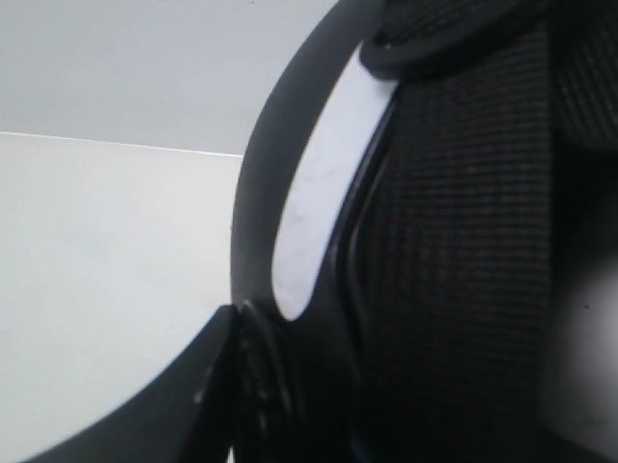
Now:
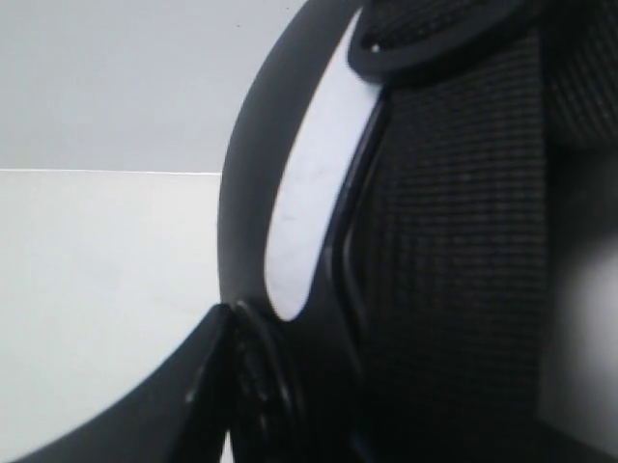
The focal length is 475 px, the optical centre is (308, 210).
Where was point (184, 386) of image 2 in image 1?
on the gripper
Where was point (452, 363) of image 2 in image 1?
on the gripper
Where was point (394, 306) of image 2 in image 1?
moved
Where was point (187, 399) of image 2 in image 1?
on the gripper
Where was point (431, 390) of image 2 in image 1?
on the gripper
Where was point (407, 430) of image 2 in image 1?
on the gripper
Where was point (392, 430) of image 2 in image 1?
on the gripper
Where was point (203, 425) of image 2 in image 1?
on the gripper
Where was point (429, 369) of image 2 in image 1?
on the gripper
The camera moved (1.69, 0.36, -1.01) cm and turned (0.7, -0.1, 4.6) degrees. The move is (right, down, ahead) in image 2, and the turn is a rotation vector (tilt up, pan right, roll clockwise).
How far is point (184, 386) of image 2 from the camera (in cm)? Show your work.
Same point in image 1: it moves with the camera, so can't triangulate
Depth ~ 8.0 cm
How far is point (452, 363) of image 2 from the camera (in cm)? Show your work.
Same point in image 1: it moves with the camera, so can't triangulate
Depth ~ 6.8 cm
